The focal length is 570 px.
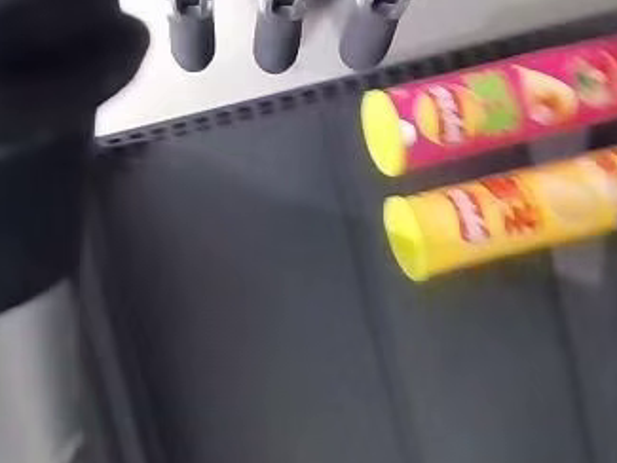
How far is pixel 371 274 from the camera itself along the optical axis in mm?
591

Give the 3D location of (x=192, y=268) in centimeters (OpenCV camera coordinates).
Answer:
(-10.9, 3.6, 54.2)

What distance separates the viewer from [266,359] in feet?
1.879

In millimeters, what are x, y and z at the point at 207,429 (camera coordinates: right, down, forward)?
(-97, 188, 564)

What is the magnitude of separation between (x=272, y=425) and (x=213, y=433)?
0.188 ft

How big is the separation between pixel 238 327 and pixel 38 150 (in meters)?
0.514

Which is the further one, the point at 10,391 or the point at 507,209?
the point at 507,209

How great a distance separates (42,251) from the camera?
6.6cm

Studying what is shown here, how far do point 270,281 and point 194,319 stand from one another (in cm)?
8.1

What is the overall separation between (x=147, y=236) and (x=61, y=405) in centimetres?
46.8

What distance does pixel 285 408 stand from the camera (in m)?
0.584

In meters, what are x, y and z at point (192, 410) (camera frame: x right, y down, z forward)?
(-0.111, 0.170, 0.558)

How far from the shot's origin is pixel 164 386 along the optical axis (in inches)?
21.56

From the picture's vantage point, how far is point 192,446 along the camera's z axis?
56.1 centimetres

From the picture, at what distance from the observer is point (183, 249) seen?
21.19 inches

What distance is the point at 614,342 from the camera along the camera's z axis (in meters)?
0.650

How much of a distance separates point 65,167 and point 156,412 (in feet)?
1.739

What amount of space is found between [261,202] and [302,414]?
210mm

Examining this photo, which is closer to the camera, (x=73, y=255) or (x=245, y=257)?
(x=73, y=255)

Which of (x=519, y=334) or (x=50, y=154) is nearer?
(x=50, y=154)

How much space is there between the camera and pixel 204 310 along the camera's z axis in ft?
1.804
